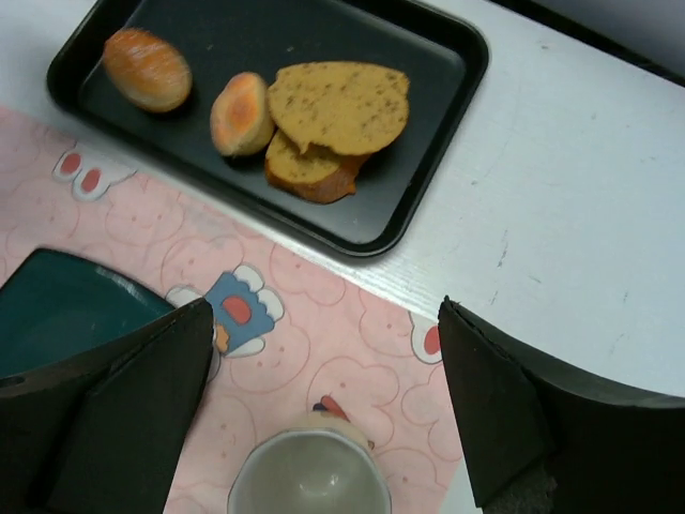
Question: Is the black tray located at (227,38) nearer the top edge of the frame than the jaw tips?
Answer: Yes

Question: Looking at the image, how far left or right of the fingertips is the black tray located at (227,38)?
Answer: Left 4.1 inches

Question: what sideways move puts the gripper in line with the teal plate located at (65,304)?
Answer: Left 8.3 inches

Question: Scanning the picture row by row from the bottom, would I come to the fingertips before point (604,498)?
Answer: No

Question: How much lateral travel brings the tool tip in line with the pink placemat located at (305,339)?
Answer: Left 0.9 inches

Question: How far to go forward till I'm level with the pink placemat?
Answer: 3.3 inches

